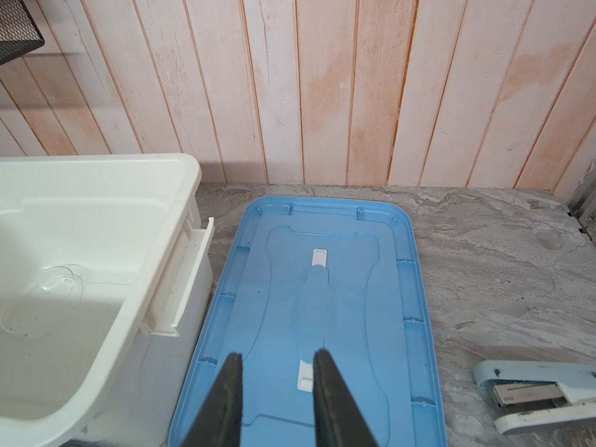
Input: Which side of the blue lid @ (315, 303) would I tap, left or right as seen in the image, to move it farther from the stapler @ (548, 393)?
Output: right
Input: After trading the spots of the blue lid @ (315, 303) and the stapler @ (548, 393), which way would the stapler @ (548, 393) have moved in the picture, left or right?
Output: left
